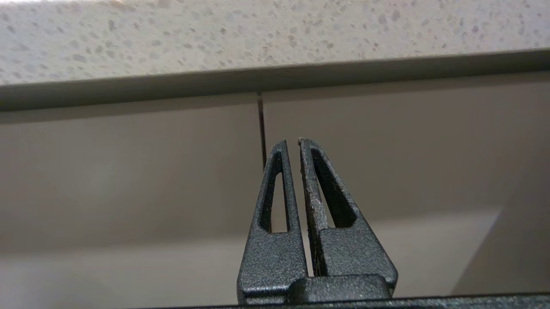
Operator: How far away from the viewer does the spot at pixel (224, 226) sit? A rough figure will do.
Robot: 28 cm
